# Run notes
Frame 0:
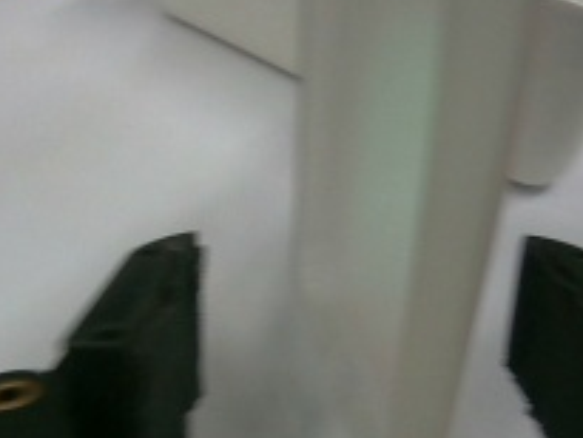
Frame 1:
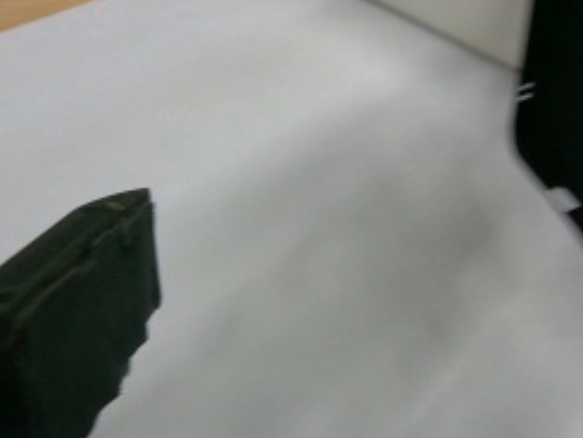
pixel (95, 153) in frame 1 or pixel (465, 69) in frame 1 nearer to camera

pixel (95, 153) in frame 1

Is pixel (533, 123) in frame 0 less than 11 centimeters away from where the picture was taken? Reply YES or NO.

NO

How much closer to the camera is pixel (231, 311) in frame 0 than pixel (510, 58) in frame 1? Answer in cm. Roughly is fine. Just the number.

8

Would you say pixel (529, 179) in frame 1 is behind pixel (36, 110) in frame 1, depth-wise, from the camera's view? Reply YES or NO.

NO

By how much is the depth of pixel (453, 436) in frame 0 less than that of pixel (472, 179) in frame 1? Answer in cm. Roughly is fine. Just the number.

5

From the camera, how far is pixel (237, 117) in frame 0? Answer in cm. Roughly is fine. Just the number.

33

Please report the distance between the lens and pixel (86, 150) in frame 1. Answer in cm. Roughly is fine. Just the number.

28

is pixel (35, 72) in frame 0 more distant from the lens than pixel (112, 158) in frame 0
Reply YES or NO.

YES

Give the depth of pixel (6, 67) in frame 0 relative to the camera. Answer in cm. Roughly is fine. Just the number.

35

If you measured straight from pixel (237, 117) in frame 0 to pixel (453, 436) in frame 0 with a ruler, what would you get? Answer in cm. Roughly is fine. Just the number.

19

